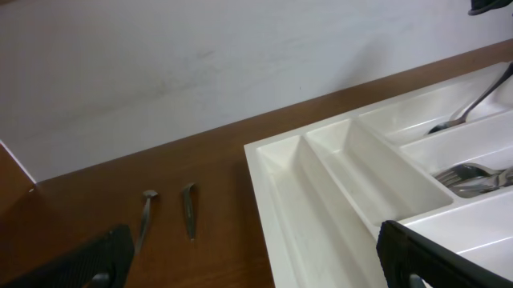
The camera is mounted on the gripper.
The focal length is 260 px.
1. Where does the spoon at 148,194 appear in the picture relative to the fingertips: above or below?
Above
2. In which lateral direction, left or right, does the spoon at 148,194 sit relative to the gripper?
Left
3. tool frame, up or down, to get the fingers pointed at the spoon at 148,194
Down
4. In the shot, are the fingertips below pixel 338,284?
No
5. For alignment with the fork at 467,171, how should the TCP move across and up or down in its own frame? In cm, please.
Right: 24 centimeters / down: 9 centimeters
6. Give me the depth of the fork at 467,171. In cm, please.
About 30 centimeters
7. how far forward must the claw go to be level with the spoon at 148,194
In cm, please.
About 29 centimeters
